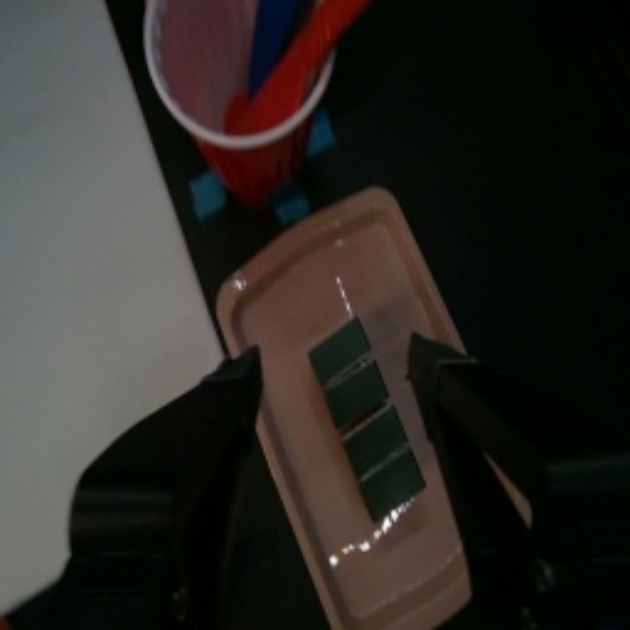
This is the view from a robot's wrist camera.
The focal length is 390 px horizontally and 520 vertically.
range to pixel <446, 237> - 311 millimetres
pixel <269, 306> distance from viewpoint - 299 millimetres
distance camera to pixel <190, 279> - 300 millimetres
depth at pixel <284, 471> - 271 millimetres
distance camera to pixel <30, 217> - 306 millimetres
pixel <510, 20> depth value - 350 millimetres
pixel <449, 193> range from camera - 318 millimetres
